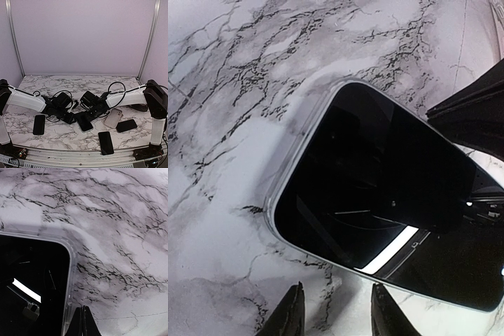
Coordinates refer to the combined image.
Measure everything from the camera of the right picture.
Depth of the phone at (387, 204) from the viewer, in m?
0.095 m.

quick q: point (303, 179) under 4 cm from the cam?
No.

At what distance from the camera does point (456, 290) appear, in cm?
10.3 cm.

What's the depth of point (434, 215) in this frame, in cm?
10.1 cm.

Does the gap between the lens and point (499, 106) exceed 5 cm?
Yes.

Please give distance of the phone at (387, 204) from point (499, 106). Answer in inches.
2.4 in.

